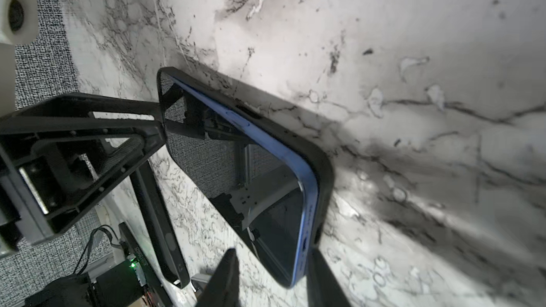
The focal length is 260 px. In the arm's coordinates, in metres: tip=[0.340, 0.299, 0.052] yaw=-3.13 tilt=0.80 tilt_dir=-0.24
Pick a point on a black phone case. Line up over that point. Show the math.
Black phone case: pixel (305, 148)
Where the gripper would land: (308, 232)
Gap right in the image ≈ -0.009 m
Gap up in the image ≈ 0.031 m
Image right, in the arm's axes = (cos(yaw), sin(yaw)) = (cos(-3.13), sin(-3.13)) = (-1.000, -0.012)
Image up, in the arm's axes = (-sin(yaw), cos(yaw)) = (0.012, -1.000)
Move = gap right × image right + gap up × image up = -0.009 × (-1.000, -0.012) + 0.031 × (0.012, -1.000) = (0.009, -0.031) m
New position = tip + move = (0.340, 0.299) + (0.009, -0.031) = (0.349, 0.268) m
Distance to move = √(0.009² + (-0.031)²) = 0.032 m
Lined up before moving (within 0.02 m)? 0.032 ≥ 0.02, so no
